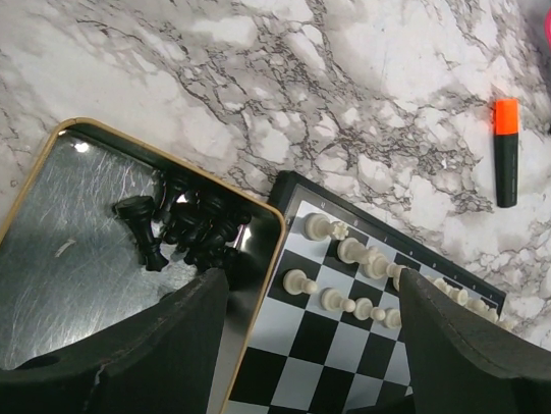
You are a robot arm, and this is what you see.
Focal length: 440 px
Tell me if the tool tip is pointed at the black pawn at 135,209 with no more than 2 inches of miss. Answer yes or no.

no

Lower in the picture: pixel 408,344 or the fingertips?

pixel 408,344

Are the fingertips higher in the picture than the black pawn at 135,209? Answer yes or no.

no

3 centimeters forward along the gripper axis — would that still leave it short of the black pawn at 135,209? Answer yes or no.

yes

